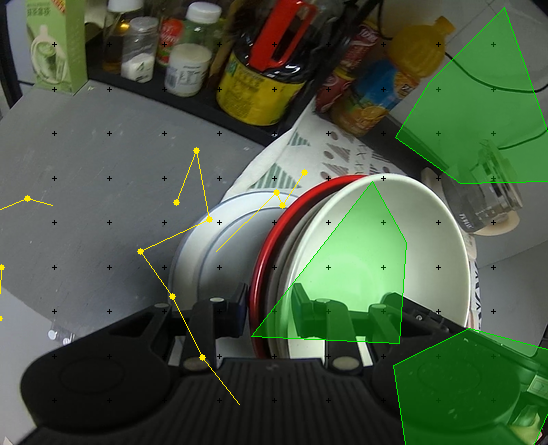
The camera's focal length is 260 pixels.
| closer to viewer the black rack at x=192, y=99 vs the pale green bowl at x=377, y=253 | pale green bowl |
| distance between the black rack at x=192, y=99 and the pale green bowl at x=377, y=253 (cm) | 28.7 |
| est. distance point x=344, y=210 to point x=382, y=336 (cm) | 11.3 |
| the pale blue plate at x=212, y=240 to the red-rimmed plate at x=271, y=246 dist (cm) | 9.8 |
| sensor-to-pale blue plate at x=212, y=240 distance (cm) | 21.9 |
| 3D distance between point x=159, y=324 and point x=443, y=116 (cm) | 59.6 |
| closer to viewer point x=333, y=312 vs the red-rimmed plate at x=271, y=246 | point x=333, y=312 |
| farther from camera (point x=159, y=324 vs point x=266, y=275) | point x=266, y=275 |
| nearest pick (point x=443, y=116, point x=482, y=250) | point x=443, y=116 |
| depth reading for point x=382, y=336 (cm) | 7.5 |
